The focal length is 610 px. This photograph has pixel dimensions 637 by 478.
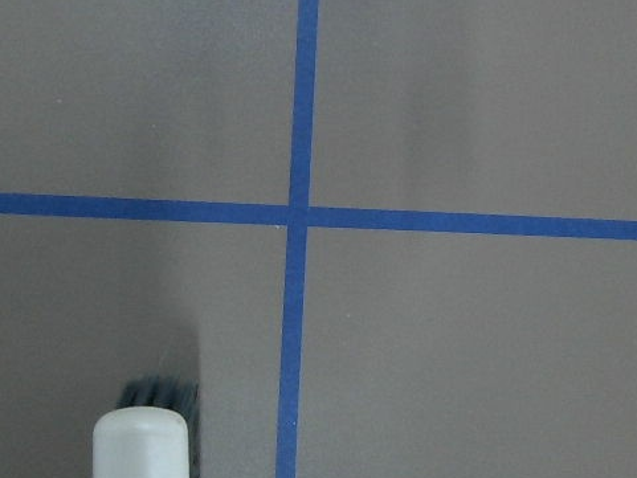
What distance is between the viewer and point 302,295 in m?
0.302

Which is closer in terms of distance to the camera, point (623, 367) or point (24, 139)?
point (24, 139)

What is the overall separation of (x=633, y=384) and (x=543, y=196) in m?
0.109

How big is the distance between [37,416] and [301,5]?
0.772 feet

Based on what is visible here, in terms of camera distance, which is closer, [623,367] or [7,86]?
[7,86]

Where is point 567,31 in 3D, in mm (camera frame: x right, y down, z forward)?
(126, -105, 310)

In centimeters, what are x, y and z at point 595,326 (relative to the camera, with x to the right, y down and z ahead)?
(14.2, 4.5, 31.8)

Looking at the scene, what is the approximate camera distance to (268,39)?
29.6 centimetres

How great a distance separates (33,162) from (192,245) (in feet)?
0.276

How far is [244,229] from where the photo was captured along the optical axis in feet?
0.979

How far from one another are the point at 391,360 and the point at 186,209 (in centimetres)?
12.6

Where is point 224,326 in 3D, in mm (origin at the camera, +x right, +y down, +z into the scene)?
(-46, 43, 299)

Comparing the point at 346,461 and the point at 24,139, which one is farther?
the point at 346,461

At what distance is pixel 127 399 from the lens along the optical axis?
11.65 inches

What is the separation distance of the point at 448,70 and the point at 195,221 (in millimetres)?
146

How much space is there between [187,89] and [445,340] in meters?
0.178

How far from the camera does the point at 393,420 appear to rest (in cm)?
30.9

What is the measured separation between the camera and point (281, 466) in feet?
0.999

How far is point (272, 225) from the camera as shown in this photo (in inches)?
11.80

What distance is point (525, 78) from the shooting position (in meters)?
0.309

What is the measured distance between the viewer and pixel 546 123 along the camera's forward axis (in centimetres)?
31.1
